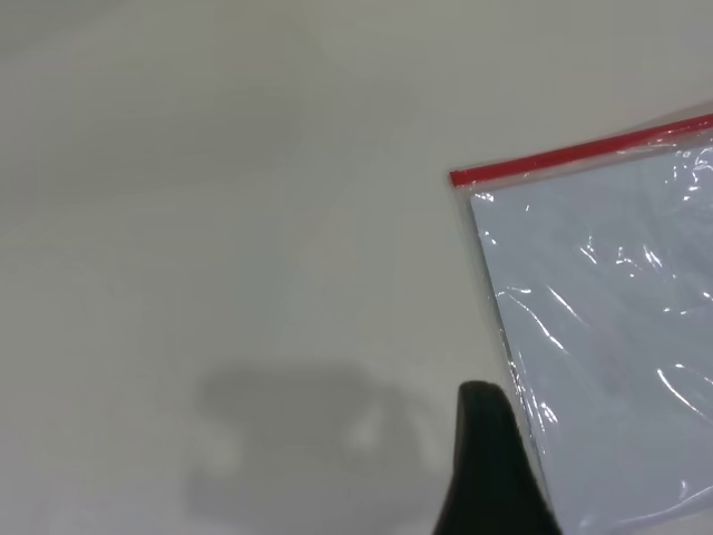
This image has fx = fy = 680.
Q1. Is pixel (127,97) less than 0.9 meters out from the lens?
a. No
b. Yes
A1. b.

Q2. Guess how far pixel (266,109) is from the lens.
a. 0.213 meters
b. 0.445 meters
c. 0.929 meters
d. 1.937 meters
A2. b.

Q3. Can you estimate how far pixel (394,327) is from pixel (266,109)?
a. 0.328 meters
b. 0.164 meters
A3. b.

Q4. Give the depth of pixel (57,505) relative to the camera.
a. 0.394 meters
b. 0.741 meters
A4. a.

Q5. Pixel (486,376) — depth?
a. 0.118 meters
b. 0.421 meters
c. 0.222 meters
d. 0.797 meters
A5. b.

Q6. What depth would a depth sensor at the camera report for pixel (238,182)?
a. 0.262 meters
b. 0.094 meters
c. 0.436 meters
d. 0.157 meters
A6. c.

